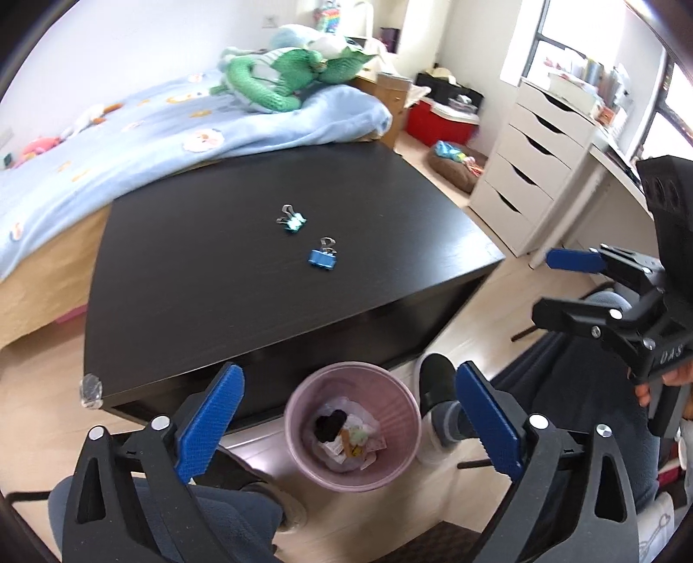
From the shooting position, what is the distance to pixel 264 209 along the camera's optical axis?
0.348 metres

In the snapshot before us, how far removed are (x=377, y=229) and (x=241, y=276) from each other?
0.185 m

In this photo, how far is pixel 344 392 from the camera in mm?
514

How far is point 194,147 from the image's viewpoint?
0.392m

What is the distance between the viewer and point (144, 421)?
253mm

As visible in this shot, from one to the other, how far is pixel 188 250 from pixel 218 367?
16.2 cm

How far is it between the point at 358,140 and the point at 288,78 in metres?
0.235

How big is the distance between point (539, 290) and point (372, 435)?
0.891m

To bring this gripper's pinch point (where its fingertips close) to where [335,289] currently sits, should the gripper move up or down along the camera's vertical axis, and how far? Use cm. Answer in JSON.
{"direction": "up", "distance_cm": 4.0}

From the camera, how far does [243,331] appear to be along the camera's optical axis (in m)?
0.241

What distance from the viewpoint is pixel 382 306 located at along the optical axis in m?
0.283

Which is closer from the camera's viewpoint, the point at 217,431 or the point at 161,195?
the point at 217,431

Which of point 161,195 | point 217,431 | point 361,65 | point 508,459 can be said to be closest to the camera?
point 508,459

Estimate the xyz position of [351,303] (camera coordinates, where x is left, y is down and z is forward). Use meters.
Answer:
(-0.002, 0.010, 0.277)

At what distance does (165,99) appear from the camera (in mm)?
682

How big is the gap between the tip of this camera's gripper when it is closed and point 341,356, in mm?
299

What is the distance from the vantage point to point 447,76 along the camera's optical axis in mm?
1181

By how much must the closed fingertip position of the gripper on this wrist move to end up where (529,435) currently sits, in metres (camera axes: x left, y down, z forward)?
(-0.057, 0.010, -0.069)

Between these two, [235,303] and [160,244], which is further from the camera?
[160,244]

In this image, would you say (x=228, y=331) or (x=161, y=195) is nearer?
(x=228, y=331)

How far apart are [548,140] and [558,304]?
98.1cm

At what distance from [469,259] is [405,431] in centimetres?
29.6

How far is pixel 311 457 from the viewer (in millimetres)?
452

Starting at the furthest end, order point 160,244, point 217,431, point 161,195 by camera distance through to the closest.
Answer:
1. point 161,195
2. point 160,244
3. point 217,431

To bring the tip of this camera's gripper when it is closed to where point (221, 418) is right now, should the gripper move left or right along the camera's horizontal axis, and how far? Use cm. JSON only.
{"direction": "left", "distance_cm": 5.0}

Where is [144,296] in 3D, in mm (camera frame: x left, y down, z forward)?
(238, 3, 243)

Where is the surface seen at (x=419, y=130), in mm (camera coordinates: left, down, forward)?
(-462, -1072, 1477)
